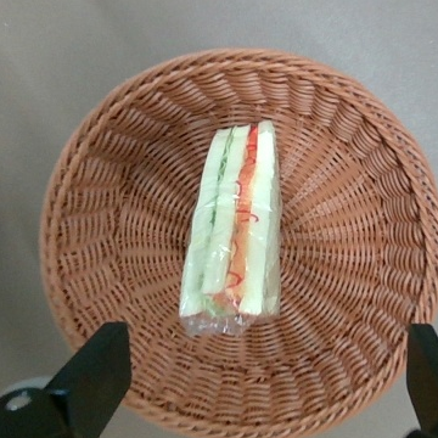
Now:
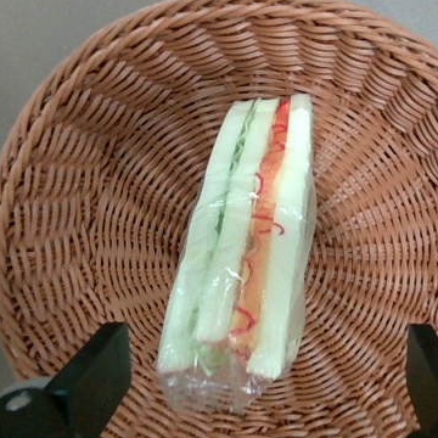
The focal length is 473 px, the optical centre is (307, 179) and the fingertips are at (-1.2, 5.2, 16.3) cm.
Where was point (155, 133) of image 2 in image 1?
[159, 158]
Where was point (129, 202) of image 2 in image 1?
[144, 212]
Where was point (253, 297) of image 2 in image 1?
[239, 263]
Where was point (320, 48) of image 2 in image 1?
[276, 86]
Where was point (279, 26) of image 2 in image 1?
[244, 74]
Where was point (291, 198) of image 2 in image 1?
[262, 196]
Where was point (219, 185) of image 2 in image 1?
[211, 192]
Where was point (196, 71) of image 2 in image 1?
[187, 110]
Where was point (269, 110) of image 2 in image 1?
[243, 134]
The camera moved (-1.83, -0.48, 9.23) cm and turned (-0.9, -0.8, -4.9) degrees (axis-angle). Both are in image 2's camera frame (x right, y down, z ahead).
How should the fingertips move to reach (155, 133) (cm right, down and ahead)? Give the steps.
Match in image 1: (159, 158)
Lens distortion: small
Without the rotation = (159, 158) rotated by (0.9, 0.8, 4.9) degrees = (169, 138)
Parallax in x = 169 - 155 = 14 px
Pixels from centre = 169 - 307 = -138 px
Depth = (focal length × move right - pixels from centre × move ahead) / parallax = (473 × (-1.83) - (-138) × 9.23) / 14 = (-865.59 - (-1273.74)) / 14 = 408.15 / 14 = 29.2 cm
Right of the camera = (x - centre x) × depth / focal length = (155 - 307) × 29.2 / 473 = -9.4 cm
Down from the camera = (y - centre y) × depth / focal length = (133 - 179) × 29.2 / 473 = -2.8 cm
From the fingertips = (right, down, depth) - fingertips = (-9.4, -2.8, 29.2) - (-1.2, 5.2, 16.3) = (-8.2, -8.0, 12.9) cm
Is that point where the fingertips would close? no
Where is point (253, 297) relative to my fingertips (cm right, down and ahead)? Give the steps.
Match in image 1: (239, 263)
Lens distortion: small
Without the rotation = (239, 263) rotated by (0.9, 0.8, 4.9) degrees = (239, 249)
Parallax in y = 249 - 297 = -48 px
Pixels from centre = 249 - 179 = 70 px
Depth = (focal length × move down - pixels from centre × move ahead) / parallax = (473 × (-0.48) - 70 × 9.23) / (-48) = (-227.04 - 646.1) / (-48) = -873.14 / (-48) = 18.2 cm
Right of the camera = (x - centre x) × depth / focal length = (253 - 307) × 18.2 / 473 = -2.1 cm
Down from the camera = (y - centre y) × depth / focal length = (297 - 179) × 18.2 / 473 = 4.5 cm
From the fingertips = (right, down, depth) - fingertips = (-2.1, 4.5, 18.2) - (-1.2, 5.2, 16.3) = (-0.9, -0.7, 1.9) cm
Is that point where the fingertips would close? no
